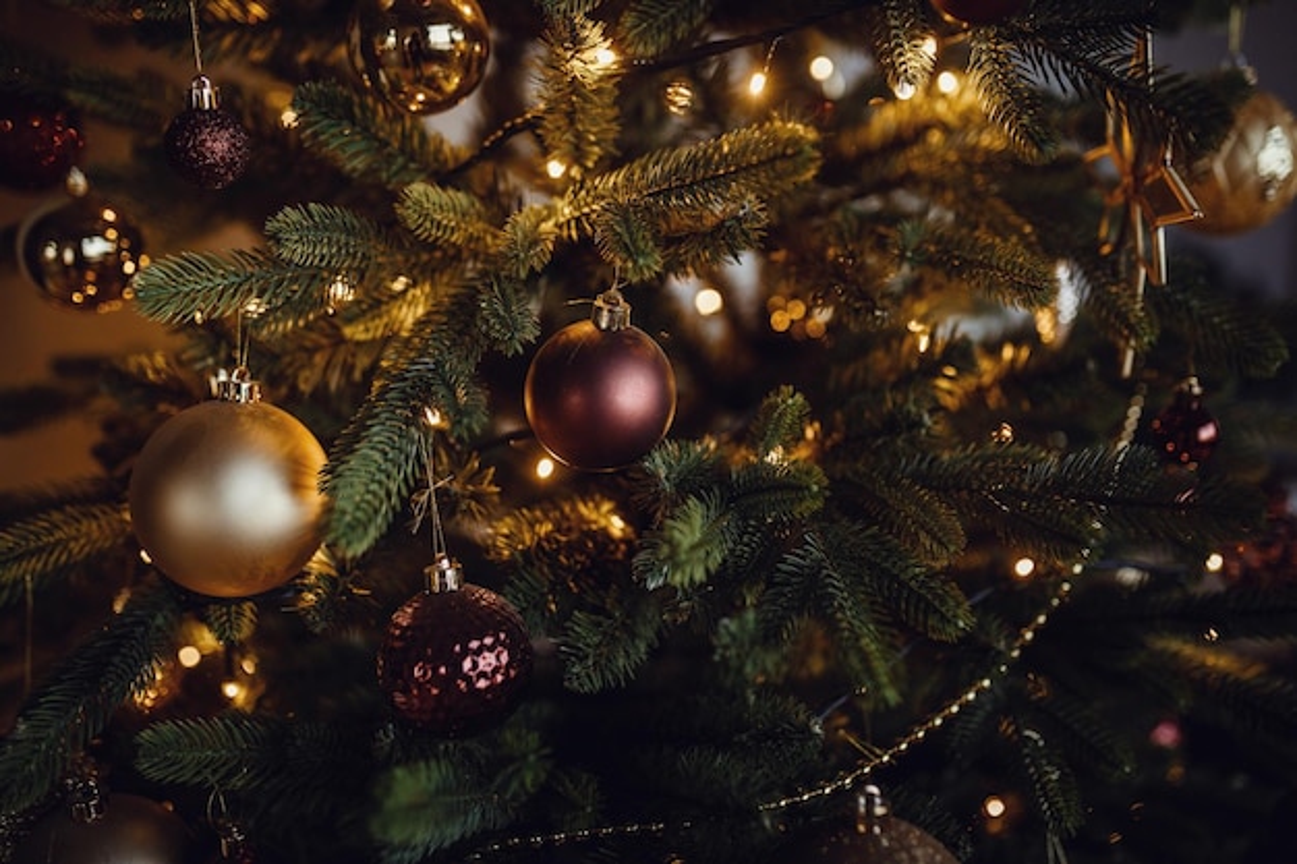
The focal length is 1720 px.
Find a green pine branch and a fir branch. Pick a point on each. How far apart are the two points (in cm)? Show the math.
Green pine branch: pixel (369, 137), depth ≈ 73.4 cm
Fir branch: pixel (398, 421), depth ≈ 66.8 cm
Difference in the image plane ≈ 12.3 cm
Depth difference = 73.4 - 66.8 = 6.6 cm
Total distance = sqrt(difference in the image plane^2 + depth difference^2) = sqrt(12.3^2 + 6.6^2) = 14.0 cm
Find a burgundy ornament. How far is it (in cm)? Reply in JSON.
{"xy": [599, 390], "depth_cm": 68.1}
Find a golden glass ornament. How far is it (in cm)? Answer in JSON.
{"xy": [228, 496], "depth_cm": 68.4}
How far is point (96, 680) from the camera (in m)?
0.733
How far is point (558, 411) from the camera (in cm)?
68.8
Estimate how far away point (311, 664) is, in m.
0.873
